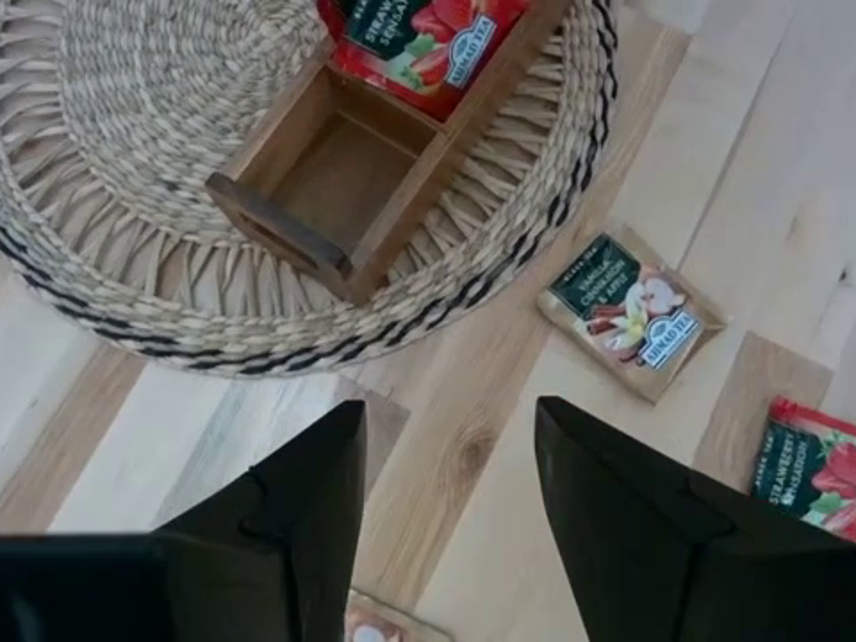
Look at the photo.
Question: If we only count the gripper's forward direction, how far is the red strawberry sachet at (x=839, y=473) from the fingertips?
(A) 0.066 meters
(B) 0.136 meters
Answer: (B)

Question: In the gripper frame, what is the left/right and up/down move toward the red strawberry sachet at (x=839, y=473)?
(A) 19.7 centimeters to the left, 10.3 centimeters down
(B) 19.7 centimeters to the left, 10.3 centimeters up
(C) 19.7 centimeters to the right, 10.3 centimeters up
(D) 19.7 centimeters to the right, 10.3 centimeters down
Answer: (D)

